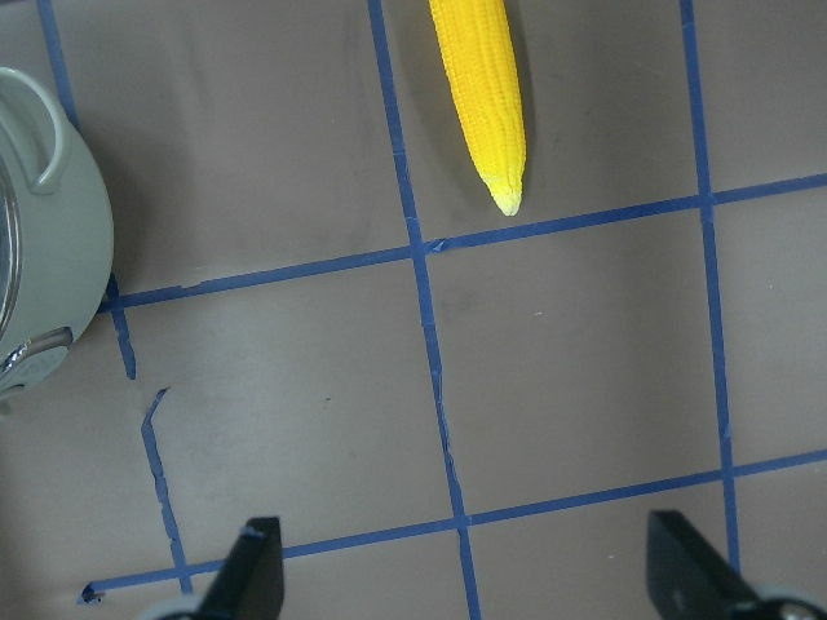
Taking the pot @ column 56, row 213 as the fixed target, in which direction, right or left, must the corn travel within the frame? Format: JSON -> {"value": "left"}
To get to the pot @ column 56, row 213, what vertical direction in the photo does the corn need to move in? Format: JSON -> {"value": "down"}
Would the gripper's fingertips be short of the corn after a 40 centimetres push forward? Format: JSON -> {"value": false}
